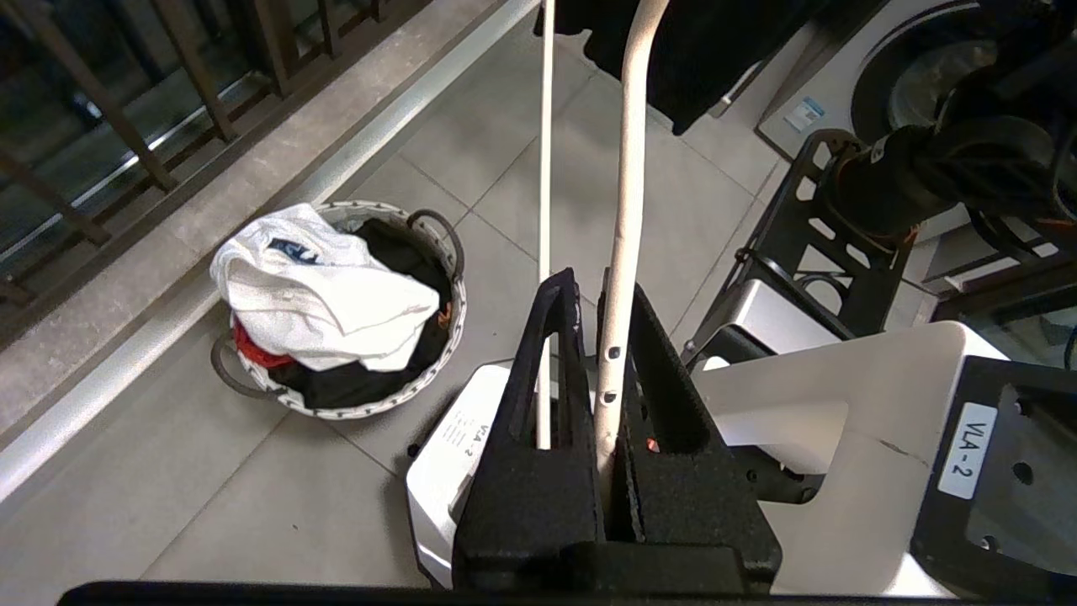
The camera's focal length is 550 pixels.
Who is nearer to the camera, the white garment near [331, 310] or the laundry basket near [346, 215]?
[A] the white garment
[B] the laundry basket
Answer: A
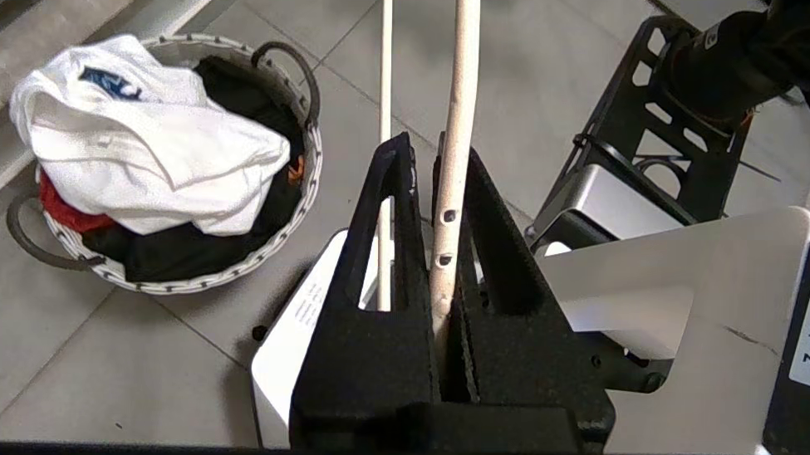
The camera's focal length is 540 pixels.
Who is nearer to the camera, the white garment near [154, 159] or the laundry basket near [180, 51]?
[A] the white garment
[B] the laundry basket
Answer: A
